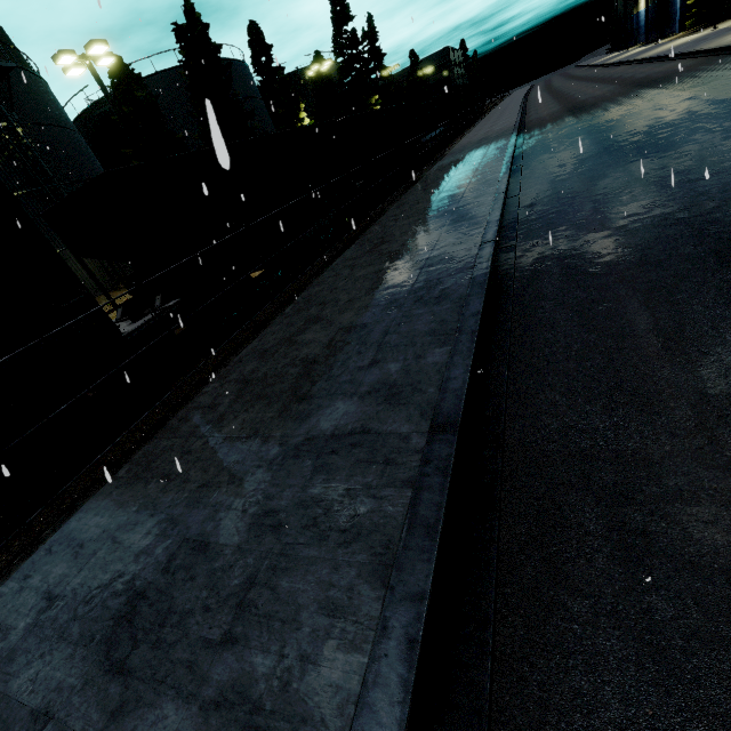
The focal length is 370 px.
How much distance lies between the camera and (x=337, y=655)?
2.52 meters

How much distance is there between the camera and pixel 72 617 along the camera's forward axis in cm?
367

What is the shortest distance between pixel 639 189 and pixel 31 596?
12862 mm

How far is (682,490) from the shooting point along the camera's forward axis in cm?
284

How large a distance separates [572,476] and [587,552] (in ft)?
2.27

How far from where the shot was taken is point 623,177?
9.53 m

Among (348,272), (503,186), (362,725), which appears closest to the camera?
(362,725)

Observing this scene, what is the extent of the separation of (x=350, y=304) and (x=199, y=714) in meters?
6.98

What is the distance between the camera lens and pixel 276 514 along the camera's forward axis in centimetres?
381

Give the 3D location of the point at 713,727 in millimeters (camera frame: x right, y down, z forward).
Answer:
(1780, 1850, 1870)

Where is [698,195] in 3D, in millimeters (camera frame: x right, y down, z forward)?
(6394, -3258, 7020)

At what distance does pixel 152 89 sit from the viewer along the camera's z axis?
98.3 ft

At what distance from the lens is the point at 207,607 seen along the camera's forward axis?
321 centimetres

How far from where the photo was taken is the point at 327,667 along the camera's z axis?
248 cm

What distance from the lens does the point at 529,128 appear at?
2569 cm

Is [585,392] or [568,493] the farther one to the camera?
[585,392]

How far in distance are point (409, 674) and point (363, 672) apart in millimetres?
319

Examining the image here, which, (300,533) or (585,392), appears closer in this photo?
(300,533)

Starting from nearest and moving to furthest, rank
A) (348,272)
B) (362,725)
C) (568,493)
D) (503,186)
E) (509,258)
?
(362,725) < (568,493) < (509,258) < (348,272) < (503,186)

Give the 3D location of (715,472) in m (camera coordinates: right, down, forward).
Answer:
(2.74, 0.84, 2.86)

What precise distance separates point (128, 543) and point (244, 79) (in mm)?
43462

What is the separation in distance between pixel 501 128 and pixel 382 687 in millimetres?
37125

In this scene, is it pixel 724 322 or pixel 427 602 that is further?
pixel 724 322
